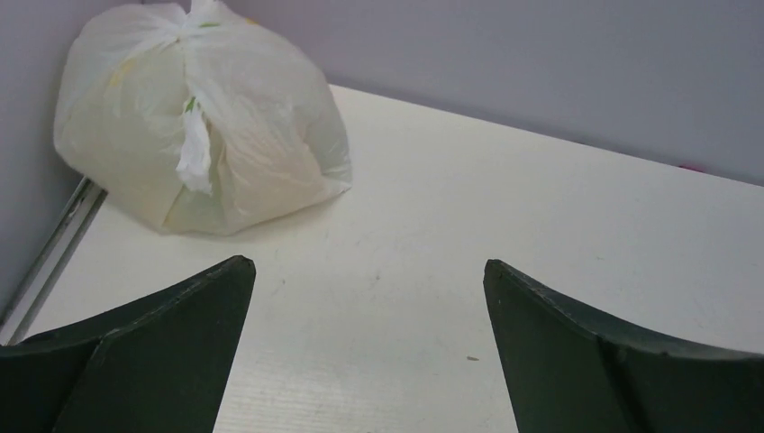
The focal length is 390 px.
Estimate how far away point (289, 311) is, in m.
0.374
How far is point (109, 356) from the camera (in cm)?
7.2
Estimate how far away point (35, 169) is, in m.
0.363
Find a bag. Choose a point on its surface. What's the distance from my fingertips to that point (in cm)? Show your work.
Where the fingertips would meet: at (366, 265), depth: about 14.9 cm
Bag: at (194, 118), depth: about 30.3 cm
Forward = object depth - fingertip depth = 30.3 - 14.9 = 15.4 cm
Right of the fingertips: about -14.0 cm
Down from the fingertips: about -9.7 cm
Straight-line distance = sqrt(forward^2 + right^2 + down^2) = sqrt(15.4^2 + (-14.0)^2 + (-9.7)^2) = 23.0 cm
